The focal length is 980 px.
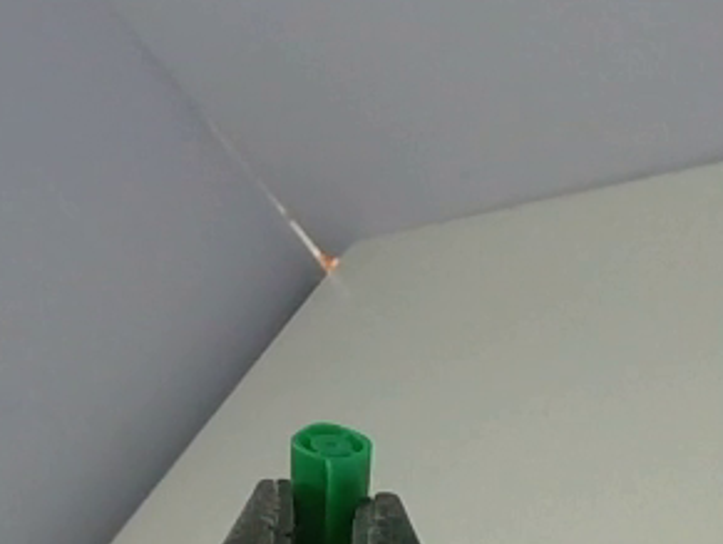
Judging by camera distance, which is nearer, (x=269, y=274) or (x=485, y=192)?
(x=485, y=192)

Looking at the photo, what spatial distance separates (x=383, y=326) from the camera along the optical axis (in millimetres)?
754

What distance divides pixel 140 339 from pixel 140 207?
115mm

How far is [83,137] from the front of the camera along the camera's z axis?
0.84 m

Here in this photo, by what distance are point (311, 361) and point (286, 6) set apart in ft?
0.89

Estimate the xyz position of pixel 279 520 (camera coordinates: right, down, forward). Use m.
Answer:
(-0.011, 0.032, 0.125)

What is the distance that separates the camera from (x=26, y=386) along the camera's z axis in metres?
0.78

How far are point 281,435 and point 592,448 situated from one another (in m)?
0.28

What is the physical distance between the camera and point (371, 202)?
880 mm

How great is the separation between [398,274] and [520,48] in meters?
0.22

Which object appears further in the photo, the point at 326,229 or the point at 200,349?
the point at 326,229

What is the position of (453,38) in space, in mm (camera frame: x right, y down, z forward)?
(65, -161, 704)

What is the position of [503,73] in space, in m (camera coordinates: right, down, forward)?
(0.099, -0.137, 0.701)

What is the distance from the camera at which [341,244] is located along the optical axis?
947 millimetres

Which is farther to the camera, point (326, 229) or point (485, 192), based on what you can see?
point (326, 229)

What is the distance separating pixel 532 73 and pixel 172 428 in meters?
0.43

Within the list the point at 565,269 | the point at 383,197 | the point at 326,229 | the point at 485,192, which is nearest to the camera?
the point at 565,269

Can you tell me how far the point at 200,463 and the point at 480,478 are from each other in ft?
0.99

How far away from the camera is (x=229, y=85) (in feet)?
2.86

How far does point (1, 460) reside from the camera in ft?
2.49

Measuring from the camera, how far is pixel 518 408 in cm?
56.3

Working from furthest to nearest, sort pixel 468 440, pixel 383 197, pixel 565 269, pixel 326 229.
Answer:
pixel 326 229
pixel 383 197
pixel 565 269
pixel 468 440

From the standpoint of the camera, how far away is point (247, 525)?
4.83 inches
